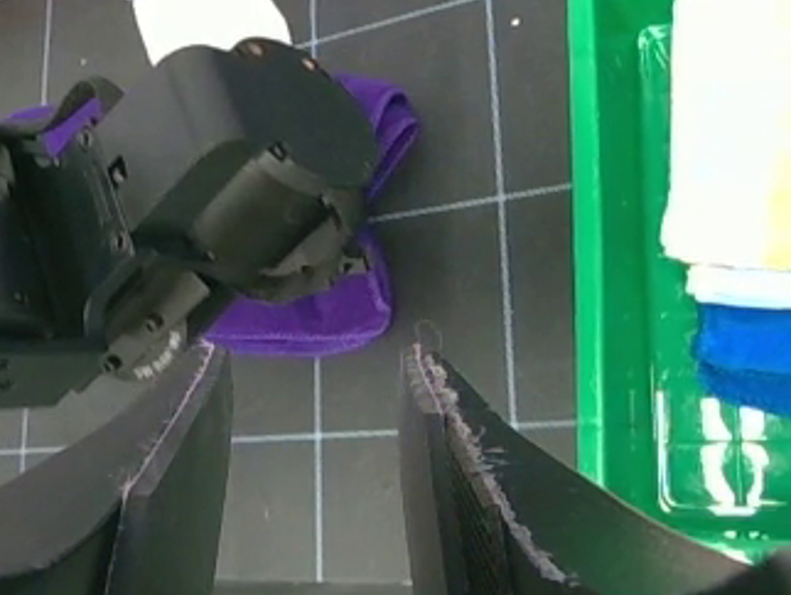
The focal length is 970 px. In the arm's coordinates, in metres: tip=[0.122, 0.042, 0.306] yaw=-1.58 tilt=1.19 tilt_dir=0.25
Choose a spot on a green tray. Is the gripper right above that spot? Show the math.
Green tray: at (748, 478)
Where the gripper would land: (698, 446)
Offset right in the image ~ 0.018 m
Offset up in the image ~ -0.012 m
Image right, in the arm's axes = (cos(yaw), sin(yaw)) = (cos(-1.58), sin(-1.58)) = (-0.009, -1.000)
Image up, in the arm's axes = (-sin(yaw), cos(yaw)) = (1.000, -0.009)
Move = offset right * image right + offset up * image up = 0.018 * (-0.009, -1.000) + (-0.012) * (1.000, -0.009) = (-0.012, -0.018) m
New position = tip + move = (0.122, 0.042) + (-0.012, -0.018) = (0.110, 0.024) m
Distance to move = sqrt((-0.012)**2 + (-0.018)**2) = 0.022 m
Lined up (within 0.02 m)? 0.022 >= 0.02, so no
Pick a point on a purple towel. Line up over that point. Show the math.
Purple towel: at (350, 315)
Where the gripper would land: (698, 446)
Offset right in the image ~ -0.155 m
Offset up in the image ~ 0.066 m
Image right, in the arm's axes = (cos(yaw), sin(yaw)) = (cos(-1.58), sin(-1.58)) = (-0.009, -1.000)
Image up, in the arm's axes = (-sin(yaw), cos(yaw)) = (1.000, -0.009)
Move = offset right * image right + offset up * image up = -0.155 * (-0.009, -1.000) + 0.066 * (1.000, -0.009) = (0.067, 0.154) m
New position = tip + move = (0.122, 0.042) + (0.067, 0.154) = (0.189, 0.196) m
Distance to move = sqrt(0.067**2 + 0.154**2) = 0.168 m
Lined up before moving (within 0.02 m)? 0.168 >= 0.02, so no
